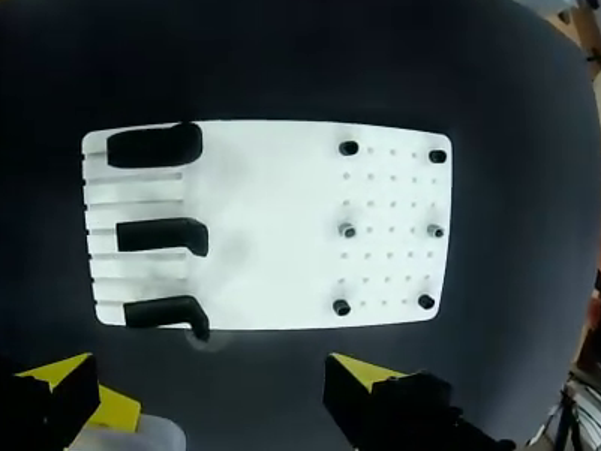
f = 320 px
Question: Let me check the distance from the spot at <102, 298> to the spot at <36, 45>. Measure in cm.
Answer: 24.3 cm

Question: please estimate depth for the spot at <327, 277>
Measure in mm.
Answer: 242 mm

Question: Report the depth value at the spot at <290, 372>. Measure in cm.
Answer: 25.6 cm

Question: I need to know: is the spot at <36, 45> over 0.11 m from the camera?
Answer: yep

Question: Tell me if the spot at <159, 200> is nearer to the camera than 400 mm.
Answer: yep

